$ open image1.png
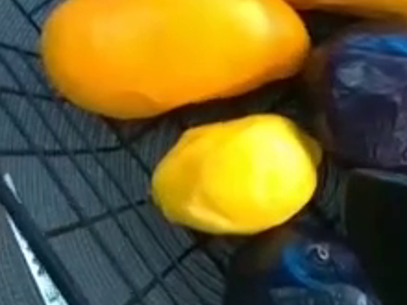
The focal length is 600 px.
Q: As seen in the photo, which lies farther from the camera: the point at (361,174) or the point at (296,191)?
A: the point at (296,191)
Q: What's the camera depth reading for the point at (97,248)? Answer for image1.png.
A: roughly 28 cm
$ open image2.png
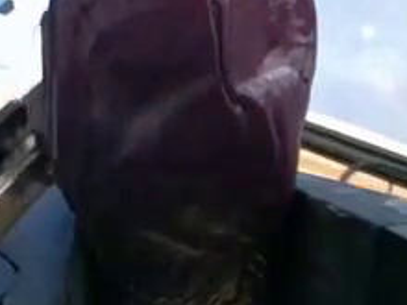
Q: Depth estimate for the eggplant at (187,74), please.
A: roughly 7 cm
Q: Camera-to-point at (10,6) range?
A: roughly 241 cm
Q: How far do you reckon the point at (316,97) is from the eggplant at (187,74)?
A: roughly 176 cm
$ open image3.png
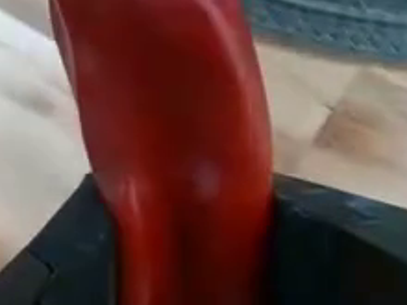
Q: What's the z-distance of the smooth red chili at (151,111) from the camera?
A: roughly 8 cm
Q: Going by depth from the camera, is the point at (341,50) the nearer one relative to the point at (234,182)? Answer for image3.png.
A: no
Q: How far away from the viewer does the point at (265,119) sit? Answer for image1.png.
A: roughly 25 cm
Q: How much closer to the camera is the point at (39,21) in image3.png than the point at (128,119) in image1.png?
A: 13 cm
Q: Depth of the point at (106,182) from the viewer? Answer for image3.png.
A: roughly 9 cm
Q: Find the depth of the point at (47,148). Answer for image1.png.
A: roughly 29 cm
